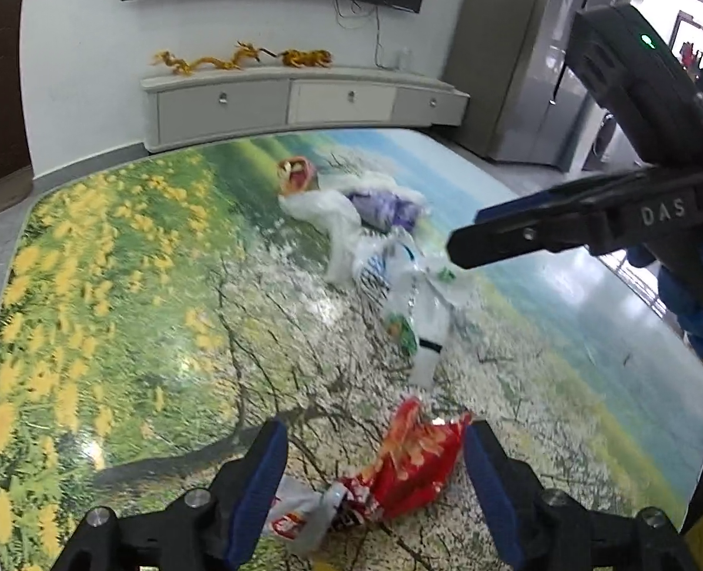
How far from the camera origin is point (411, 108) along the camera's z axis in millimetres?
1876

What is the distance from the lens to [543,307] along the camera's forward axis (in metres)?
0.267

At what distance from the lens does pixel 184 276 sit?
0.236m

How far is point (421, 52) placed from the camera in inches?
76.79

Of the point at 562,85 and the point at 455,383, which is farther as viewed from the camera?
the point at 562,85

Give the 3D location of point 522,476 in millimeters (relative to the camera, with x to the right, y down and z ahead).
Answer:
(44, 49, 77)

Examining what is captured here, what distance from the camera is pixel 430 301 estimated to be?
198 mm

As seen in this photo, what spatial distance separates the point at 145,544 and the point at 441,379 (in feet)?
0.573

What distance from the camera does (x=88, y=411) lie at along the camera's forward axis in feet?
0.488

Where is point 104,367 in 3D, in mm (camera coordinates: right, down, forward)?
(-146, 42, 171)

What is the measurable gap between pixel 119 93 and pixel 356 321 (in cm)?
175.8

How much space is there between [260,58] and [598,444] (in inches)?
73.08

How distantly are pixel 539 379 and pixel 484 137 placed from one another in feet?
7.246

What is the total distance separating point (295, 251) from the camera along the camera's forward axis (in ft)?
0.890

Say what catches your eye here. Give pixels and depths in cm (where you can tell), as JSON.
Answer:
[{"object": "white-red wrapper", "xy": [294, 514], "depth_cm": 11.7}, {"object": "grey fridge", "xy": [522, 65], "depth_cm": 164.8}, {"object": "red snack wrapper", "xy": [411, 465], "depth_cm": 13.5}, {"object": "white TV cabinet", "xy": [294, 100], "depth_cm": 150.3}, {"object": "clear bag", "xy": [416, 301]}, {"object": "table", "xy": [106, 312], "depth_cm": 20.1}]

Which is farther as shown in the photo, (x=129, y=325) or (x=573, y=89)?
(x=573, y=89)

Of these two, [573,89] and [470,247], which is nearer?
[470,247]

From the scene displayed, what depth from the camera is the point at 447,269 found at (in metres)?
0.204
